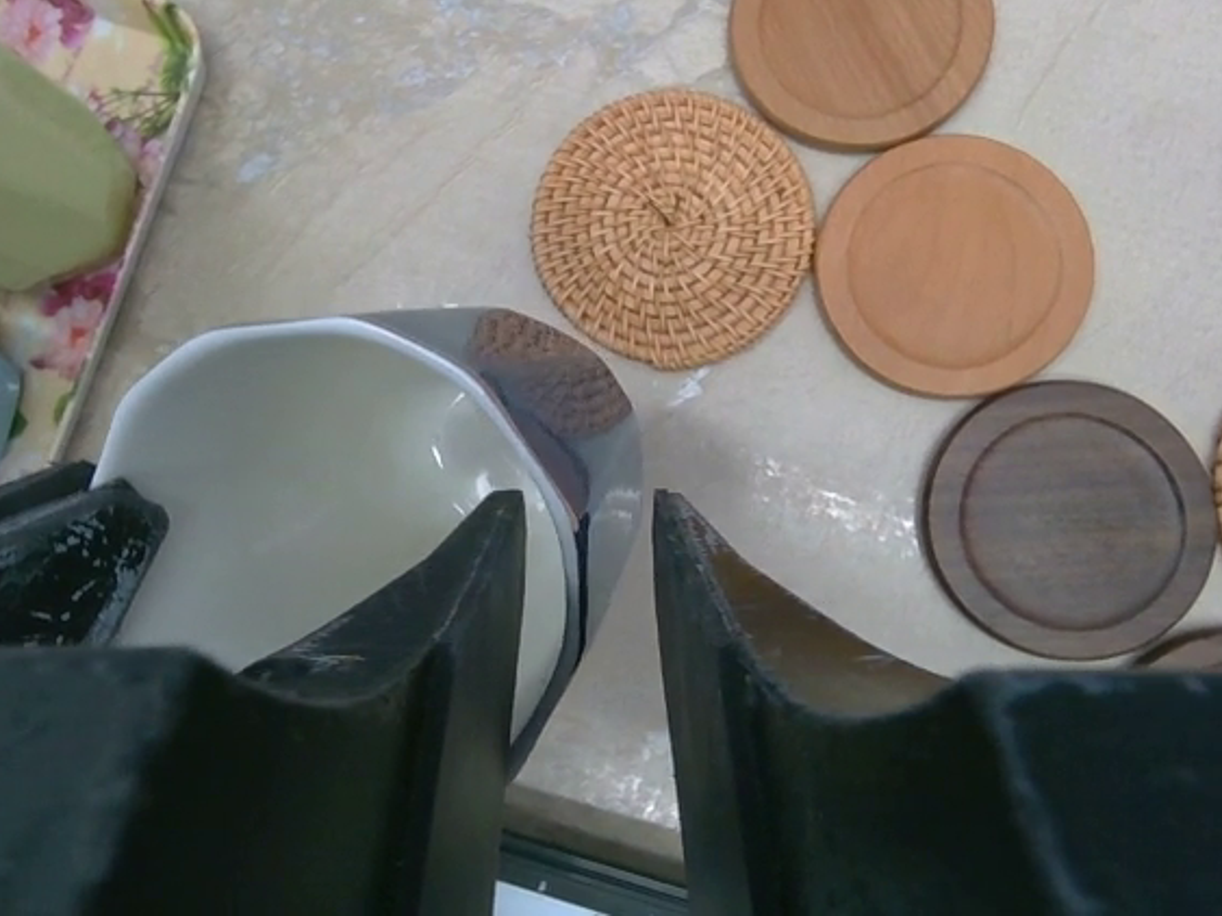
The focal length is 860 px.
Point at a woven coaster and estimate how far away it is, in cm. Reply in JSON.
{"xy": [673, 233], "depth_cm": 29.8}
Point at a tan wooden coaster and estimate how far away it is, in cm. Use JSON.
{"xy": [862, 20], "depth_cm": 29.7}
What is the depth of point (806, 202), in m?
0.294
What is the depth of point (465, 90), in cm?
32.0
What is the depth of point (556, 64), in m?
0.316
